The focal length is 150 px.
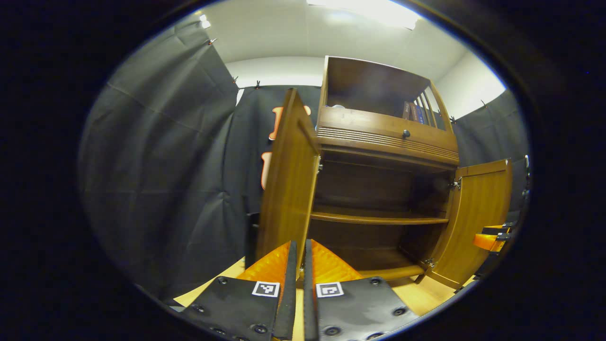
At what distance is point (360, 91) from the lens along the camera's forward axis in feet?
2.585

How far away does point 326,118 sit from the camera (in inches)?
17.81

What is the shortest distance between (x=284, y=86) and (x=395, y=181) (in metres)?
1.122

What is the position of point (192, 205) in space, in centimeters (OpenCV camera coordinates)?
(-61.3, 20.8, 67.0)

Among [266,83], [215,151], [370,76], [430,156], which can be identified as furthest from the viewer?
[266,83]

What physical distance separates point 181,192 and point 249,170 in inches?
20.16

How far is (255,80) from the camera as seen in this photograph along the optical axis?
3.586 ft

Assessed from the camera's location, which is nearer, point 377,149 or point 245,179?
point 377,149

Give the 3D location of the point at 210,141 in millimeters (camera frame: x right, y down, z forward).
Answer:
(-560, -216, 784)

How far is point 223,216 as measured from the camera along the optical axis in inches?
34.22

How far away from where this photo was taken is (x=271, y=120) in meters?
1.015

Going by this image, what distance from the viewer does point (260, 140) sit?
101.1 centimetres

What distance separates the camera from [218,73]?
64.9cm

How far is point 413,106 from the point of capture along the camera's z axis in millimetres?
613

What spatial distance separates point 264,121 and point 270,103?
0.190 metres

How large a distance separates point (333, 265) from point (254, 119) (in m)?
1.150

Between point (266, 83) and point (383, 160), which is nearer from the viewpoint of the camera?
point (383, 160)

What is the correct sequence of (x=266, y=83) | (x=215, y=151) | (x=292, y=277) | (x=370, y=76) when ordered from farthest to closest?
(x=266, y=83) → (x=215, y=151) → (x=370, y=76) → (x=292, y=277)

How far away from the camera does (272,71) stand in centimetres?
109.6

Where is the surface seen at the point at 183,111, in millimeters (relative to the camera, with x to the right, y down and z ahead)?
(-573, -337, 502)

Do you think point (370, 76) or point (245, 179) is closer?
point (370, 76)

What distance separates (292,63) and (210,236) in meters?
1.758

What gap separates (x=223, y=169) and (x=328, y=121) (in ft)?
2.530
